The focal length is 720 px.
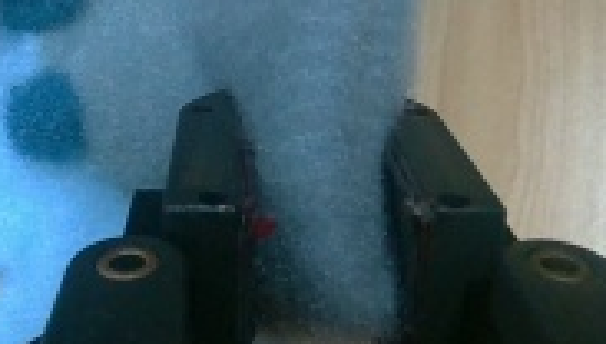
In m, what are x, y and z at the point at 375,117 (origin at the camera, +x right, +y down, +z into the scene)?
(0.009, -0.007, 0.092)

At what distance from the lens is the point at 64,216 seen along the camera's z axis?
0.113 meters

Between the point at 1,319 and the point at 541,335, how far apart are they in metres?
0.084

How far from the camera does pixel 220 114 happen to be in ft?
0.316

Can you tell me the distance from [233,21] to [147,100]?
1.9 centimetres

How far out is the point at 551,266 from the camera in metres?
0.076

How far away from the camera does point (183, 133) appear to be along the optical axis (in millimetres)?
90

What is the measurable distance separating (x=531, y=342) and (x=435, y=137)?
0.032m

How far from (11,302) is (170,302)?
60 mm

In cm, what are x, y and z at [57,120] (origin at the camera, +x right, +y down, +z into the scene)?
(-4.0, -0.8, 11.2)

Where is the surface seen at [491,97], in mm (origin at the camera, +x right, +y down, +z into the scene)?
(53, -22, 210)

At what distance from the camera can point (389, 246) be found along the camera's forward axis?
0.087 meters

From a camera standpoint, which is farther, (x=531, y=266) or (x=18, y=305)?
(x=18, y=305)

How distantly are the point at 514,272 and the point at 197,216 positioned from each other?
3.2 cm

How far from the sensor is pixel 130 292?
0.216 ft

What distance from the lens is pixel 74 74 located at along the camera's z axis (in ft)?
0.366

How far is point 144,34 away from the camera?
0.363ft

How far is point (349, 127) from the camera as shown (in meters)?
0.090
